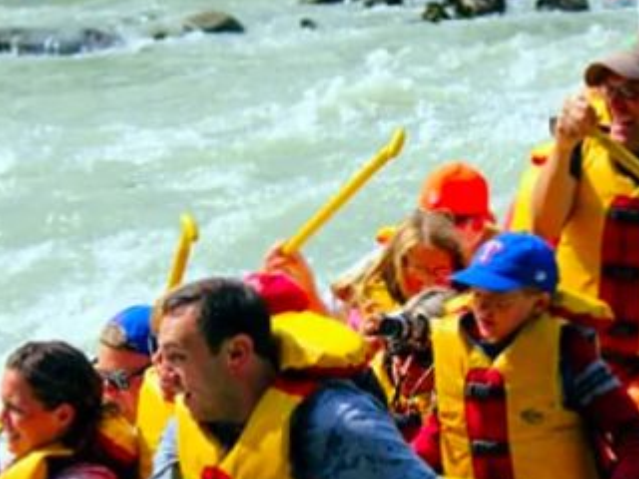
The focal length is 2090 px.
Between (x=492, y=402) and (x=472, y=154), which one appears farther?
(x=472, y=154)

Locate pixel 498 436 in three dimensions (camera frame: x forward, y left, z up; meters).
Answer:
(3.86, -0.33, -0.36)

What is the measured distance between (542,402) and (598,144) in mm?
771

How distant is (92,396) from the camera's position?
3.63m

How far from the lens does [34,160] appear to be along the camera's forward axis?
10.2 m

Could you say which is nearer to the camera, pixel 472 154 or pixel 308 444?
pixel 308 444

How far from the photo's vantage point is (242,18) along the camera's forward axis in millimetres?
14074

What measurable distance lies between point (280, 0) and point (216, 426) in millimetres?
11521

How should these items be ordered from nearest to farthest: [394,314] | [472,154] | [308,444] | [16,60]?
[308,444] < [394,314] < [472,154] < [16,60]

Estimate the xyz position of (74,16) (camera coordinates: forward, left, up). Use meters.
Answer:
(14.86, 1.74, 1.58)

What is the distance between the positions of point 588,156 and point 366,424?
1.31m

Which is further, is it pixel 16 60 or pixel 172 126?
pixel 16 60

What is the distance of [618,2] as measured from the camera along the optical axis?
42.7 feet

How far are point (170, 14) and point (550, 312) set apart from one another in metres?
11.0

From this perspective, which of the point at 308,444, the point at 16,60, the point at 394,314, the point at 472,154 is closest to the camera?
the point at 308,444

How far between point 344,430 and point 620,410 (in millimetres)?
715

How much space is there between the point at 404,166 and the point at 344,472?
601cm

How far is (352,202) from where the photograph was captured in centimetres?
873

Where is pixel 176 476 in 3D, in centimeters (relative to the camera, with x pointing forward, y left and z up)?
(348, 24, -40)

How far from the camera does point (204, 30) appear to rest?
44.9 feet

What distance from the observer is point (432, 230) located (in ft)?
14.9

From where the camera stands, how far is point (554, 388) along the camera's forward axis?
12.5 ft

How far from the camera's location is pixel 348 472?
131 inches
